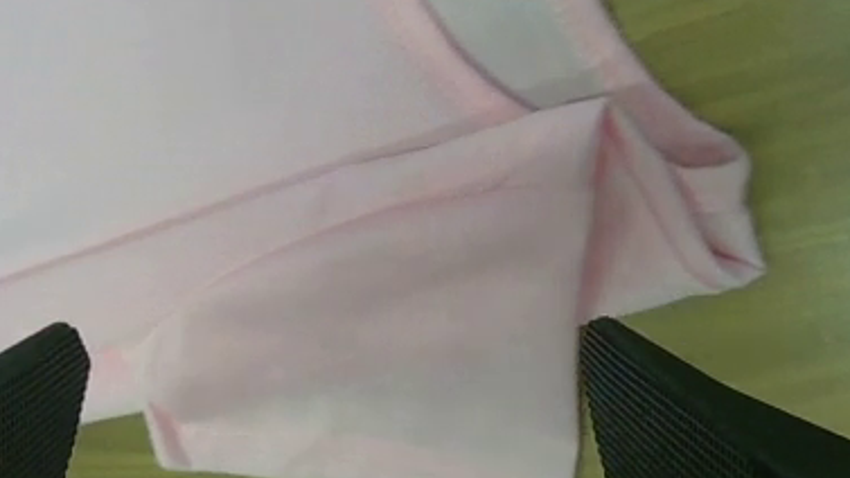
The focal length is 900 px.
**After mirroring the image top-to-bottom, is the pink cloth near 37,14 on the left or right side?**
left

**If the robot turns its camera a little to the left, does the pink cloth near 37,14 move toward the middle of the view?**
yes

